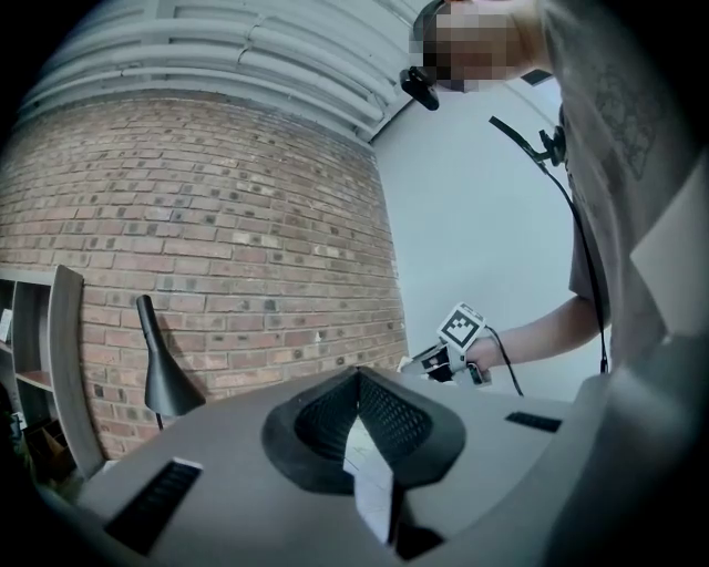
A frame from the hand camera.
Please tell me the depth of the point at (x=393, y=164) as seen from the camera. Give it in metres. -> approx. 1.06 metres
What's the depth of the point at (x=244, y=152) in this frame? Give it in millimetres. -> approx. 572 millimetres
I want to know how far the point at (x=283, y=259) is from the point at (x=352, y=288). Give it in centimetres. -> approx. 33 centimetres
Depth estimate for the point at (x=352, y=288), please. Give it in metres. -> approx. 0.76 metres
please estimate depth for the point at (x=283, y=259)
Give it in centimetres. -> approx. 60 centimetres
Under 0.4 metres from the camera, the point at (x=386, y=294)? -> no
